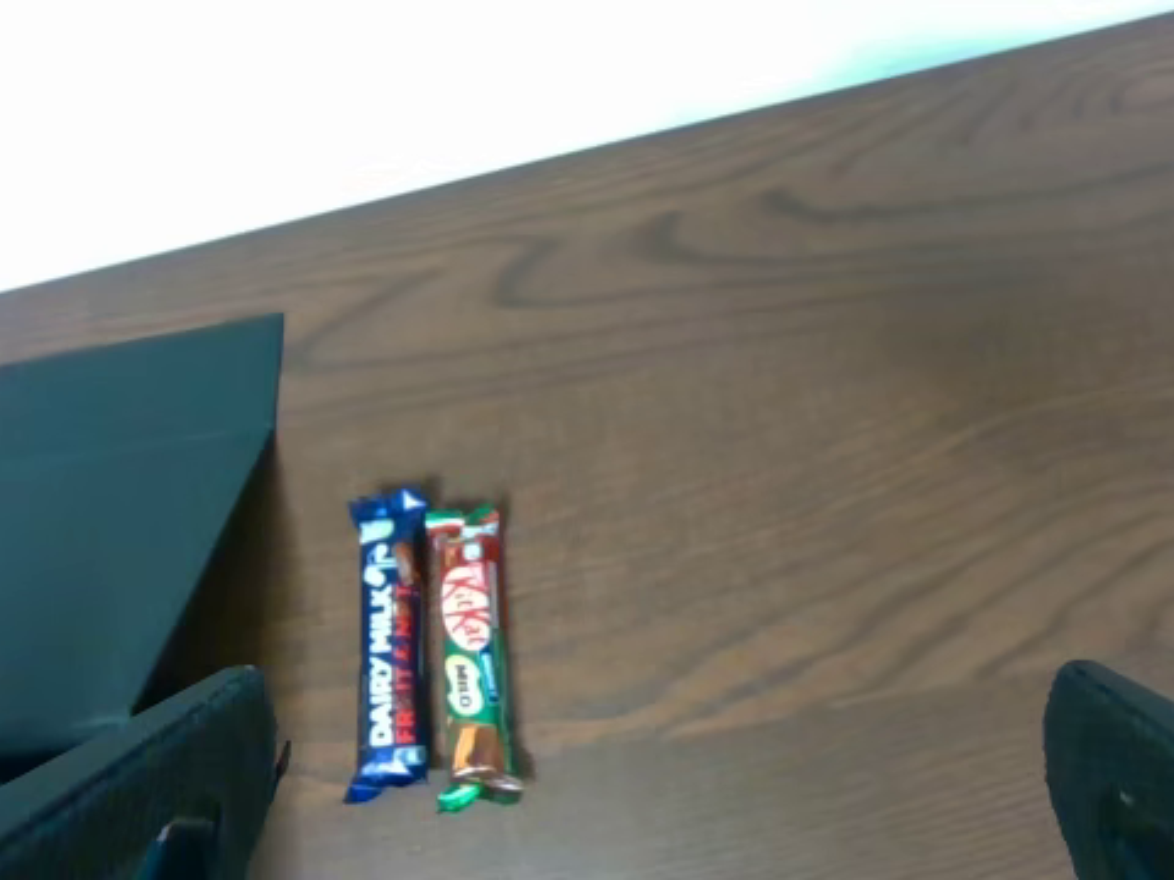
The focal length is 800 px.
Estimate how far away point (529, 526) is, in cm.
41.2
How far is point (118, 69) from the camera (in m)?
0.430
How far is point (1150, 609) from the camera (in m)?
0.352
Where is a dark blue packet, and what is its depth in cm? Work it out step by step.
Location: (387, 514)
Edge pixels: (386, 786), (391, 495)
Span in the image = √((391 − 386)² + (786 − 495)²) = 291 px
True span ≈ 13.9 cm
Distance = focal length × true span / span in the image = 800 × 13.9 / 291 = 38.2 cm
